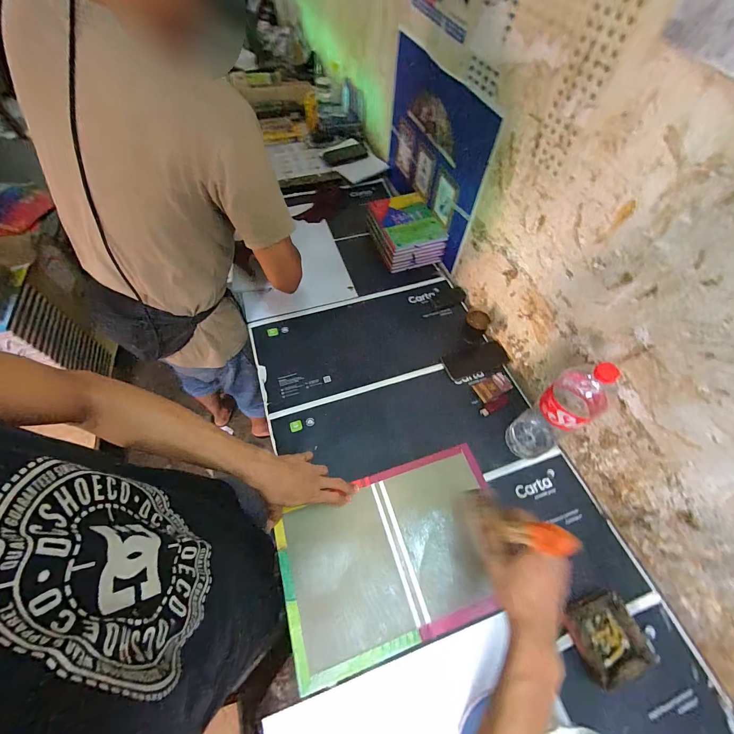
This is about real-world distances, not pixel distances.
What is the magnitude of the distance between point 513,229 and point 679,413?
48.0 centimetres

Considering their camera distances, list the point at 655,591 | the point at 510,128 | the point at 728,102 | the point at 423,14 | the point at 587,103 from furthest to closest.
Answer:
the point at 423,14
the point at 510,128
the point at 655,591
the point at 587,103
the point at 728,102

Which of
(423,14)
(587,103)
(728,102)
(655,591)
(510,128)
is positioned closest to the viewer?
(728,102)

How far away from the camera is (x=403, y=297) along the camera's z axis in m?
1.01

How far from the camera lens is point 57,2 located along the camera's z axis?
1.480 feet

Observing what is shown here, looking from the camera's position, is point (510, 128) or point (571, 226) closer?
point (571, 226)

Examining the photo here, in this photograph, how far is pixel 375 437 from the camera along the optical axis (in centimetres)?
77.6

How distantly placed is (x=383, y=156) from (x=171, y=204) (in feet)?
3.50

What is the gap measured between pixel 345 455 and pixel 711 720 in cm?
73.6

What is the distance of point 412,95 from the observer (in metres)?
1.06

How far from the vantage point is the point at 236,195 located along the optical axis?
0.55 meters

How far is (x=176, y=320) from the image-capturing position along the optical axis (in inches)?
28.67

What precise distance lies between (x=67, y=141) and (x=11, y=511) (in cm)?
69.1

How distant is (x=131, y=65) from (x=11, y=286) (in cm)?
125.2

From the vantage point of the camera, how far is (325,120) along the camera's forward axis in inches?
60.85

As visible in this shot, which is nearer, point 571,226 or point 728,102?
point 728,102

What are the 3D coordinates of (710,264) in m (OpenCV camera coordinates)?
(0.456, -0.135, 0.432)

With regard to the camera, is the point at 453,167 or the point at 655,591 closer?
the point at 655,591

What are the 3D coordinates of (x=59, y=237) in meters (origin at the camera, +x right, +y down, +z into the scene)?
(-1.528, -0.642, 1.618)

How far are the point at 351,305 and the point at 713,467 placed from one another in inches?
32.47

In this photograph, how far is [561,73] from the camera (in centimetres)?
55.9

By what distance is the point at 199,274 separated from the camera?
671 millimetres

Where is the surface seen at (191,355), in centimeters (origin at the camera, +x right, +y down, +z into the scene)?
(-43.5, -3.0, 80.7)
